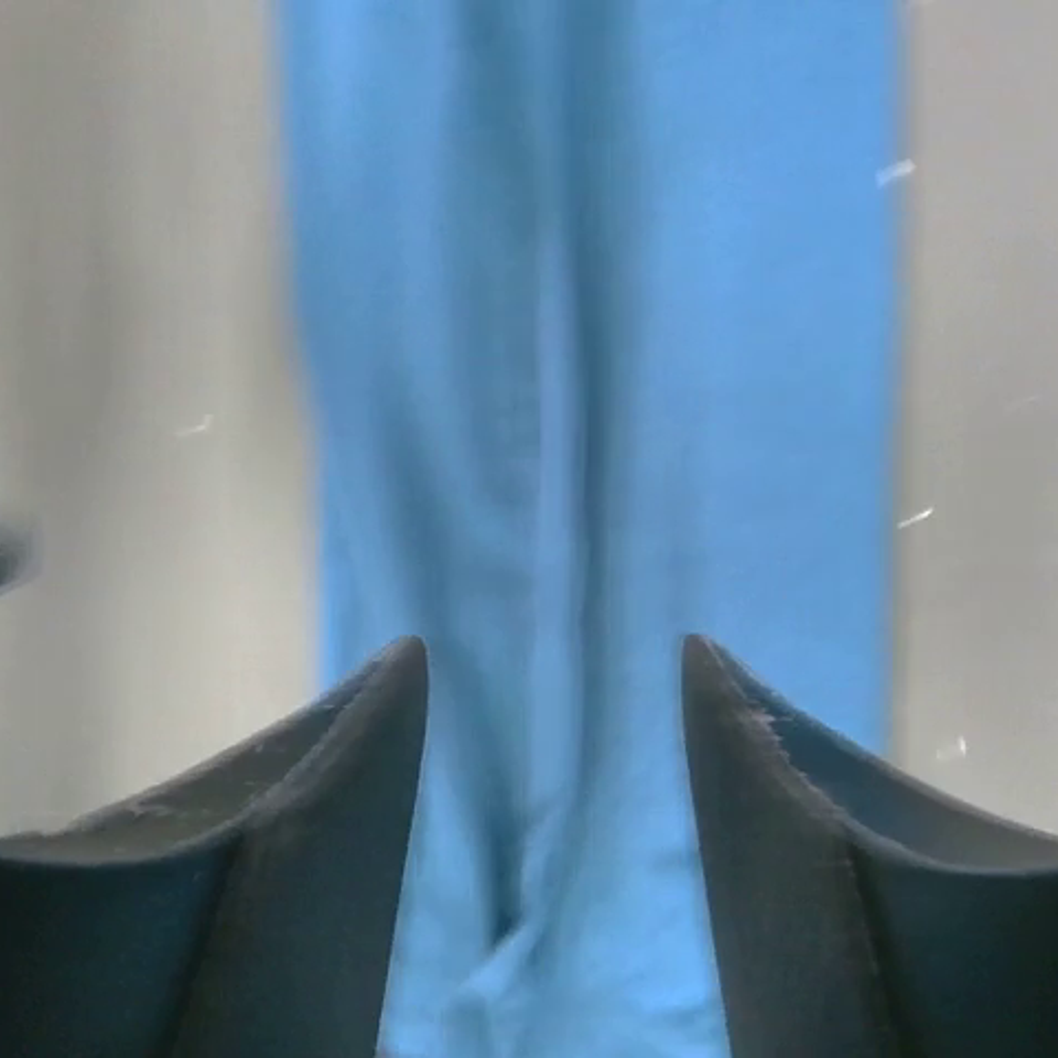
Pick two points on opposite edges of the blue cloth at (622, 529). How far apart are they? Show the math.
Real size ≈ 20.1 cm
Edge pixels: (325, 529), (891, 529)
Size in pixels = 891 - 325 = 566 px
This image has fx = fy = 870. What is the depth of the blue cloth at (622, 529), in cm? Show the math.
Distance = focal length × real size / size in pixels = 870 × 20.1 / 566 = 30.9 cm
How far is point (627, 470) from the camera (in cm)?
29.0
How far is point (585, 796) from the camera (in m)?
0.295
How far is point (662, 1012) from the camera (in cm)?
28.6
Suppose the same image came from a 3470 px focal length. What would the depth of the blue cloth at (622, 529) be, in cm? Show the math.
Distance = focal length × real size / size in pixels = 3470 × 20.1 / 566 = 123.2 cm
